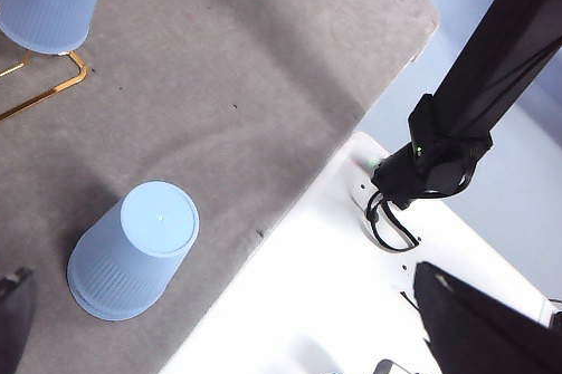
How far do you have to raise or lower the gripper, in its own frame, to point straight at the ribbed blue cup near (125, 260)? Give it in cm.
11.9 down
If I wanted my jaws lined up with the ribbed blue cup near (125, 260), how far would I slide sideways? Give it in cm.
7.1 left
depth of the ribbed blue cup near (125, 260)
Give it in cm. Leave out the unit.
35.1
